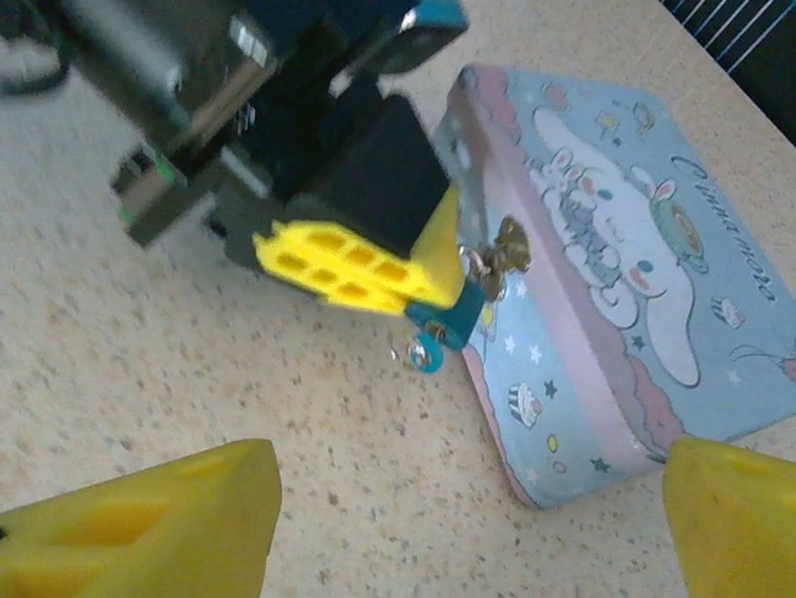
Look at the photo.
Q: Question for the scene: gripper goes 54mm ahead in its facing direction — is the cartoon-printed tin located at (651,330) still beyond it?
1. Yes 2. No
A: 1
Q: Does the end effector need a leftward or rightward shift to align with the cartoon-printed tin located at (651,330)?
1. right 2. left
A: 1
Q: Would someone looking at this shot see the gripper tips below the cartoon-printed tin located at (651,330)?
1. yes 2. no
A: 1
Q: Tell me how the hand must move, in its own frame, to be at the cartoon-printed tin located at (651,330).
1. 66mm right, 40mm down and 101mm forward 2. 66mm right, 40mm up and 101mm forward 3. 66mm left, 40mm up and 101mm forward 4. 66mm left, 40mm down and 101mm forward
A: 1
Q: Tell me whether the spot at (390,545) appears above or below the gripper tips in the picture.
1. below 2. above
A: 1
